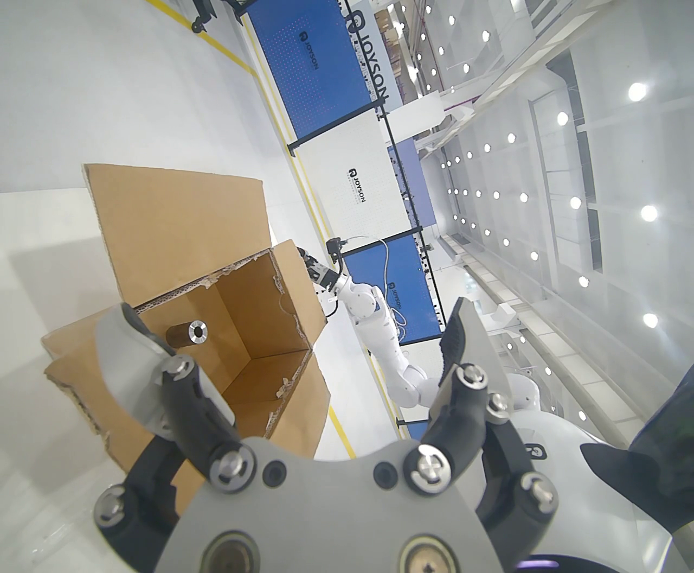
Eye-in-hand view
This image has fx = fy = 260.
how much farther the spot at (x=127, y=31) is than the spot at (x=541, y=465) (metres):
0.84
Euclidean the spot at (x=422, y=309)–the spot at (x=127, y=31) (metres):
3.40
depth of the spot at (x=422, y=309) (metres):
3.24
estimated depth of the spot at (x=523, y=259) (metres):
6.47
distance between the spot at (x=399, y=216) and the spot at (x=241, y=7) (metres):
2.78
closest between the spot at (x=399, y=216) and the spot at (x=376, y=332):
spot at (x=376, y=332)
estimated depth of the spot at (x=241, y=7) (metres):
2.52
